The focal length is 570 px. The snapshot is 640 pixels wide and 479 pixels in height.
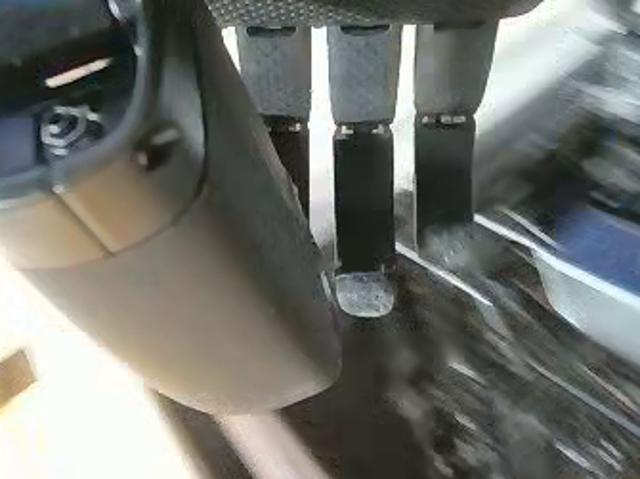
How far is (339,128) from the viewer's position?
14.0cm

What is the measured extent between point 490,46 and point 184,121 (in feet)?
0.302

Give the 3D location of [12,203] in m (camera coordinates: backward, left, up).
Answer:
(-0.049, 0.026, 0.003)

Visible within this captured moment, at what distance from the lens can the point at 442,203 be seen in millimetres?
149

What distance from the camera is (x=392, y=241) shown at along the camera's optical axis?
15.0cm

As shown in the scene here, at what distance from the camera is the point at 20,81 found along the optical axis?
0.173ft

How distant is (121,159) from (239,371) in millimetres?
36

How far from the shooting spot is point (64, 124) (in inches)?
1.98

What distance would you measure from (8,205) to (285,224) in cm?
3.3

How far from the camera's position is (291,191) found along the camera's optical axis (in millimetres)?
81

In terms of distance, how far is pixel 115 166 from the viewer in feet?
0.162

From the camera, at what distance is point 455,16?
0.085m

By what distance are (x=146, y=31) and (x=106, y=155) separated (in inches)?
0.46

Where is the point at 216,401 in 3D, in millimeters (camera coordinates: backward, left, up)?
(-82, 15, -23)

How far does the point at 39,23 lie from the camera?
51 millimetres

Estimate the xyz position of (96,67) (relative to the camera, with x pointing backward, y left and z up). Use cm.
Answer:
(-5.2, 2.0, 1.5)
